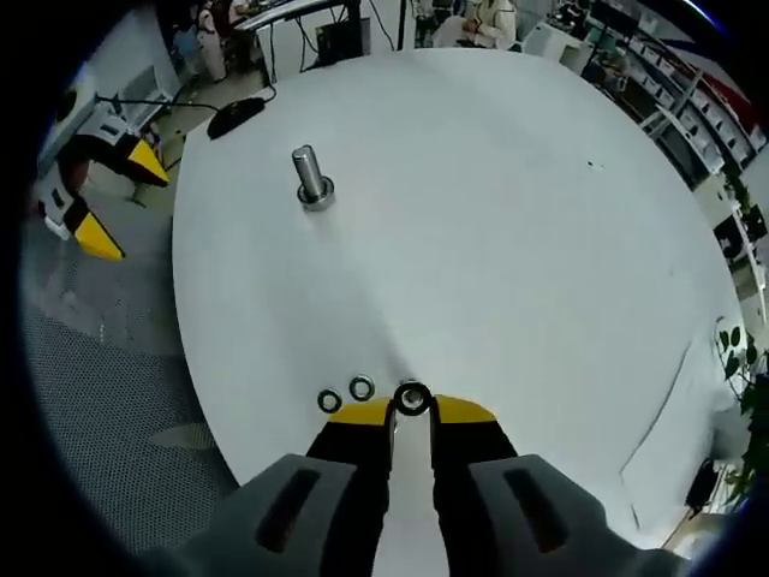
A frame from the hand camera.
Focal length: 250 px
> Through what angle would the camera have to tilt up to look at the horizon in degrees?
71
